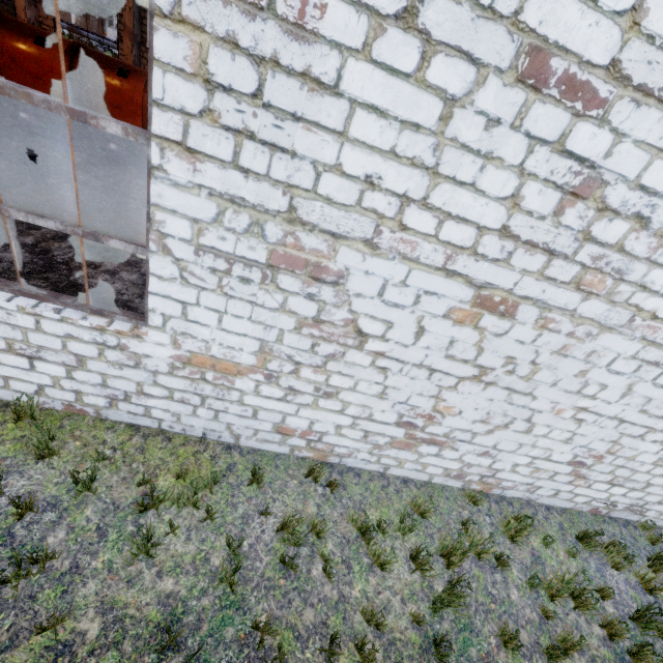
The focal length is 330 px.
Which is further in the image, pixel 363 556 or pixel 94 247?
pixel 94 247

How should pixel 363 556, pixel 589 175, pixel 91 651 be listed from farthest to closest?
pixel 363 556, pixel 91 651, pixel 589 175

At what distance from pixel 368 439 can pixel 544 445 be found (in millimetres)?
2789

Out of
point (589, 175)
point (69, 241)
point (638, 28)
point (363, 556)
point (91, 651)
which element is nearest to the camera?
point (638, 28)

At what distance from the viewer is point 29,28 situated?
42.5 ft

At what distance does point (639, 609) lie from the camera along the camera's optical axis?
516 cm

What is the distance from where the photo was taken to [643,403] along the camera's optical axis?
15.2ft

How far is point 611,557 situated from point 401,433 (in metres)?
4.64

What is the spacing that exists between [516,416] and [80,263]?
8.31m

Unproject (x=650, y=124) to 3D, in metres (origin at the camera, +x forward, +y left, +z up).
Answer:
(2.64, -2.54, 1.65)

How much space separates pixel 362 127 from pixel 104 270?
630 centimetres

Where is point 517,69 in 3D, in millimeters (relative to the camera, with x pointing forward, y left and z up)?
(2434, -1365, 1920)

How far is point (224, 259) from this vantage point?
3.32 meters

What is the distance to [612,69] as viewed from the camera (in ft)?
7.98

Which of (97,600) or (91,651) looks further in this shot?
(97,600)

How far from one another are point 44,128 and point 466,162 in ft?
48.0

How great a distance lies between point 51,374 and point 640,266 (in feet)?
22.7

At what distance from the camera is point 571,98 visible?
254 centimetres

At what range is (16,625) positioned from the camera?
3070mm

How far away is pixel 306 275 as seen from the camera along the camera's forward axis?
3426mm

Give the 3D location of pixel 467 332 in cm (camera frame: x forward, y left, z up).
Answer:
(387, -159, -1)

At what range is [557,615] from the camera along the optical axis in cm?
479

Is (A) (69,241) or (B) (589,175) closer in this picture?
(B) (589,175)
